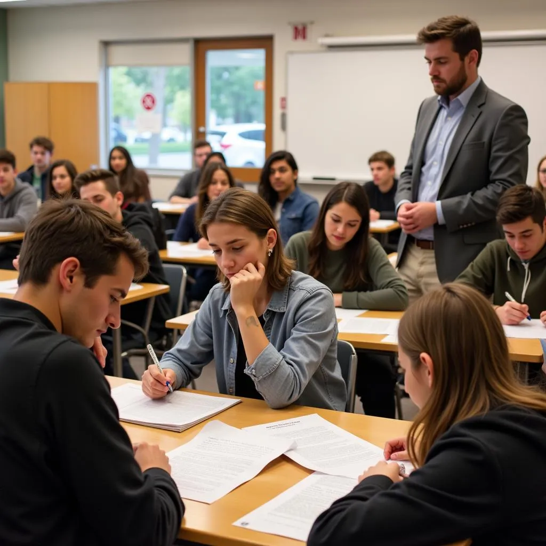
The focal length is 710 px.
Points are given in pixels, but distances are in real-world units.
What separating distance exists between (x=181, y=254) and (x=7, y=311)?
3.36m

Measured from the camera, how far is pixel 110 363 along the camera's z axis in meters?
3.39

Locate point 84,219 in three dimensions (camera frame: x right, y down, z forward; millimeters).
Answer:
(-325, -92, 1219)

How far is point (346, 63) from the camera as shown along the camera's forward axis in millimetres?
7922

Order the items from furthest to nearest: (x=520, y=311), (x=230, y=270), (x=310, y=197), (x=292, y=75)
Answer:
(x=292, y=75) → (x=310, y=197) → (x=520, y=311) → (x=230, y=270)

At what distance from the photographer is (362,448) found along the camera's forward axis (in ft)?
5.35

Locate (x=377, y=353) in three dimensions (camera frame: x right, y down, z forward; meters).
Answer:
(0.40, 0.31, 2.72)

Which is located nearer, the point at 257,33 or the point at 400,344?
the point at 400,344

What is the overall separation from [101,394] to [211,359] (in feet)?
3.64

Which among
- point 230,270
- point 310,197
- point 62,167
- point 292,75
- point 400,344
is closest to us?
point 400,344

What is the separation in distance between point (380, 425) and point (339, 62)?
6.76 m

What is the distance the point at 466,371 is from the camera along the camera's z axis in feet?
4.10

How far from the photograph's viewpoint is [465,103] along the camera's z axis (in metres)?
3.16

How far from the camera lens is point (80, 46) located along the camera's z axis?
9406 mm

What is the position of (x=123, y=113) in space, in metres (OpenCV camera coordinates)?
(-2.01, -2.14, 9.51)

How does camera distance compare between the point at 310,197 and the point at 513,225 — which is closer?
the point at 513,225

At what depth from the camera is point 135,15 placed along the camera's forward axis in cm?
898

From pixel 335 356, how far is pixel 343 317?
937 mm

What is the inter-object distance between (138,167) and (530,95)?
496 cm

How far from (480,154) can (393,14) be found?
5.07m

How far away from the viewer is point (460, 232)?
3.18m

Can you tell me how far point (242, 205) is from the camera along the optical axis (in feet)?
6.82

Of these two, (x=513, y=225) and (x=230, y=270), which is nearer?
(x=230, y=270)
